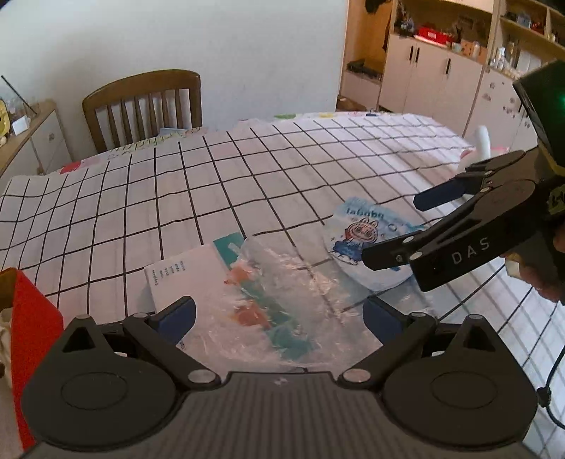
What is the distance between the camera and pixel (478, 102), in metres? Digits only.
Answer:
1.354
Find the depth of pixel (422, 101). [metres] Digits only.
Answer:
1.818
What's the distance from my viewpoint to pixel (381, 55), in metres? Digits only.
Answer:
2.154
So how far away from us is pixel (323, 244) in this picture, in metres? Digits only.
Answer:
0.235
Depth check: which is nearer the camera, pixel (130, 339) or pixel (67, 293)?
Answer:
pixel (130, 339)
Straight-line distance, pixel (422, 101) to pixel (130, 339), in metres? Digits only.
Answer:
2.464
Estimate the camera's range to pixel (109, 200). [metres] Digits only.
Answer:
0.265
